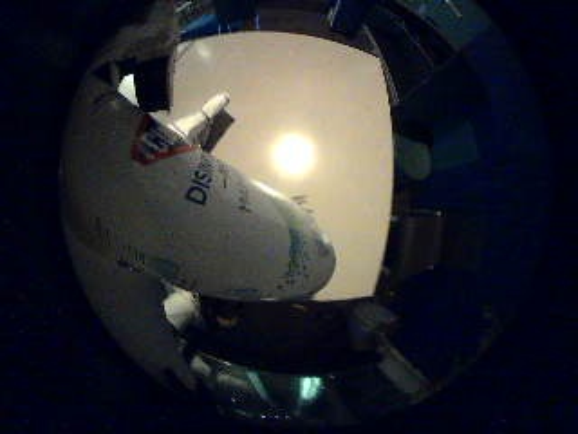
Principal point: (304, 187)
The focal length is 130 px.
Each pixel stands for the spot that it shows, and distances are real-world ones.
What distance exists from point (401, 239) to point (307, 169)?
0.755m

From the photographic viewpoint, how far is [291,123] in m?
0.296

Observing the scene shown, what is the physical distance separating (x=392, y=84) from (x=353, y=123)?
3.007 feet

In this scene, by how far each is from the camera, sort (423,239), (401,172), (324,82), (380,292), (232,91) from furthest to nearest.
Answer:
1. (380,292)
2. (401,172)
3. (423,239)
4. (324,82)
5. (232,91)

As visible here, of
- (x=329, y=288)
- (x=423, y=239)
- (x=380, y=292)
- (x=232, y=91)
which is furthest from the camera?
(x=380, y=292)

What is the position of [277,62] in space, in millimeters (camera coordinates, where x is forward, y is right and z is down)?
(322, -89, -358)

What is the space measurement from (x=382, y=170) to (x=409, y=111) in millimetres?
835

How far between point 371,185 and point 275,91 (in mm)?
334

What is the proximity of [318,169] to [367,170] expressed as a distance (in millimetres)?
120

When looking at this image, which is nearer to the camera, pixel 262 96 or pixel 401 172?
pixel 262 96

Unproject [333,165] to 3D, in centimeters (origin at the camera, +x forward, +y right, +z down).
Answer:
(29.5, 5.9, -3.4)

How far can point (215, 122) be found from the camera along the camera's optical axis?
10.64 inches

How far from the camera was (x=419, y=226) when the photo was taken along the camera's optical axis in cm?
65.2

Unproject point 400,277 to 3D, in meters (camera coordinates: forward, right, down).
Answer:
(0.597, 0.565, 0.587)

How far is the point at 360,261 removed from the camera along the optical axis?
0.272 m

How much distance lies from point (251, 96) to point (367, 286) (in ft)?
1.832

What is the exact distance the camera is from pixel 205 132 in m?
0.251

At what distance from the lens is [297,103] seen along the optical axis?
306 mm

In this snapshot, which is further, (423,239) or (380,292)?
(380,292)

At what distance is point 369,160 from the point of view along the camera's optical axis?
12.25 inches

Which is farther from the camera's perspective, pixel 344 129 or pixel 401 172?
pixel 401 172

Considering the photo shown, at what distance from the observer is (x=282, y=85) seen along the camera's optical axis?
0.309 m

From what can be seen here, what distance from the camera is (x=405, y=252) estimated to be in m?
0.619
